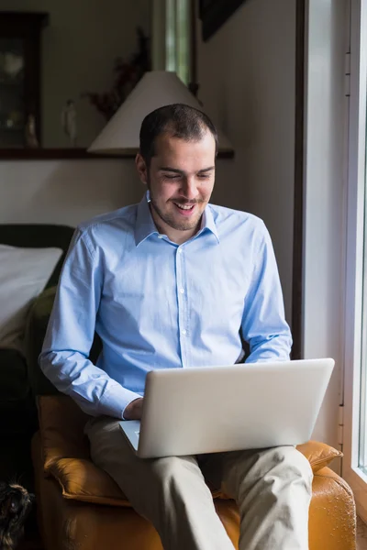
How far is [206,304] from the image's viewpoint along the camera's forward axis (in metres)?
1.80

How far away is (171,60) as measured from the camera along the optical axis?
4.56 metres

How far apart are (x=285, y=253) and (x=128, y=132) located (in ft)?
2.35

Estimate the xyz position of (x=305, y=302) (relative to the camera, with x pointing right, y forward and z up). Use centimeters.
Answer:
(34, 219, -8)

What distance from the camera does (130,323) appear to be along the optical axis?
178 centimetres

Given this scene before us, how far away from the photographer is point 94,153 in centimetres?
308

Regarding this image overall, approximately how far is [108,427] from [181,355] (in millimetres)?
234

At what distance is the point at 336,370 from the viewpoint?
224cm

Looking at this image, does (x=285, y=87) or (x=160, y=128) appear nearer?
(x=160, y=128)

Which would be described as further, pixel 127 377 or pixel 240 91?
pixel 240 91

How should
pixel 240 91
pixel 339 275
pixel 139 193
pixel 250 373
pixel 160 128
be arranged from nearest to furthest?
1. pixel 250 373
2. pixel 160 128
3. pixel 339 275
4. pixel 240 91
5. pixel 139 193

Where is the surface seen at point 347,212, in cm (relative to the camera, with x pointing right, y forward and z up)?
(45, 215, 17)

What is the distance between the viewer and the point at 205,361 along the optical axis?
5.92ft

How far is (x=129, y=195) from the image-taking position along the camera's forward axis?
10.8 ft

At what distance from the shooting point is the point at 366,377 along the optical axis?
218cm

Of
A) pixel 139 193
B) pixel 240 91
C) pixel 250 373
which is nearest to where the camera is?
pixel 250 373

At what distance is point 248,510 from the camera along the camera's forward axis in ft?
4.77

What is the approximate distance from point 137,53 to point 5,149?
9.80 feet

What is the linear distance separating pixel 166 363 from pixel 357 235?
677 mm

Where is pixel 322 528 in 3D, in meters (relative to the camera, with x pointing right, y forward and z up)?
(0.29, 1.65, -0.54)

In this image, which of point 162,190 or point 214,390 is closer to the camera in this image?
point 214,390

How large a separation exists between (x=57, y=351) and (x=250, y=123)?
1.25 metres

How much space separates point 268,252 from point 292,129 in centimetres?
51
